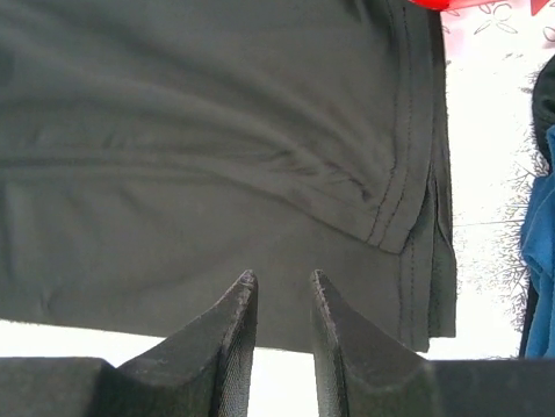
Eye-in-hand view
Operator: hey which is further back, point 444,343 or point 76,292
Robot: Point 76,292.
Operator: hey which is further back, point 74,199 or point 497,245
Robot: Point 74,199.
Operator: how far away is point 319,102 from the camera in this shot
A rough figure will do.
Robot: ~24 cm.
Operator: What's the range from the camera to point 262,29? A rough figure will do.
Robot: ~24 cm.
